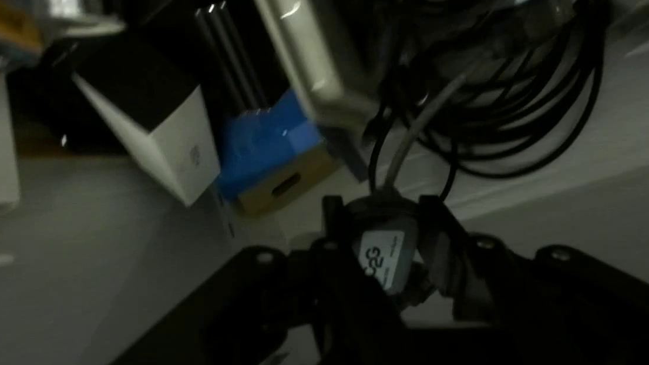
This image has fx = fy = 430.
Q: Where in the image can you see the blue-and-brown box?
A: (270,147)
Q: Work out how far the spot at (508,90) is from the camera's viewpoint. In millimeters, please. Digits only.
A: 392
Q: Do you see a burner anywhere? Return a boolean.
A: false
